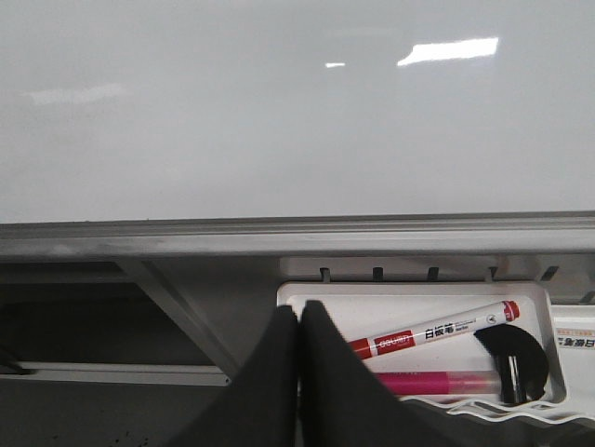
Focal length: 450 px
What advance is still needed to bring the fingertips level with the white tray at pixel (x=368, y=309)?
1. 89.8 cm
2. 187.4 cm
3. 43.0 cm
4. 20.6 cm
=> 4
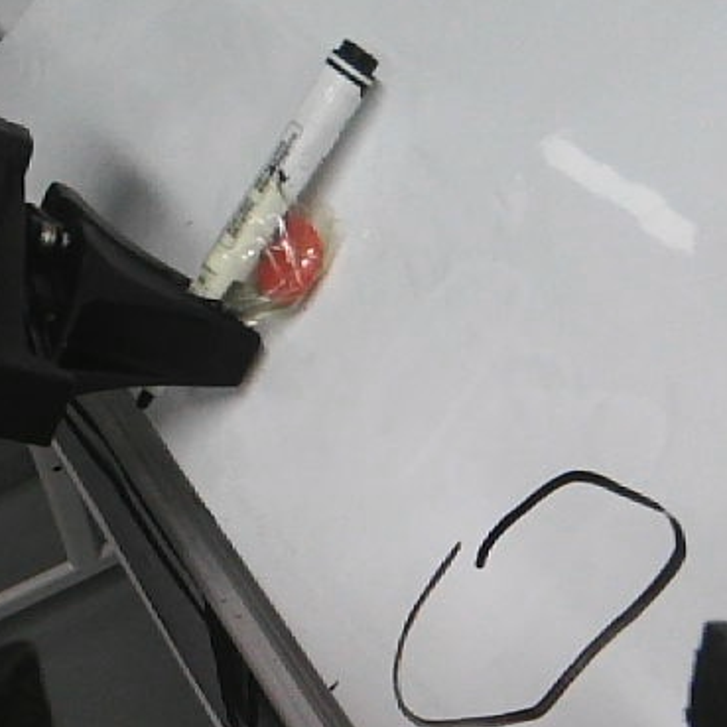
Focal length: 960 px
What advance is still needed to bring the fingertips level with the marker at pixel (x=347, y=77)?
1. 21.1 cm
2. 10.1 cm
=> 1
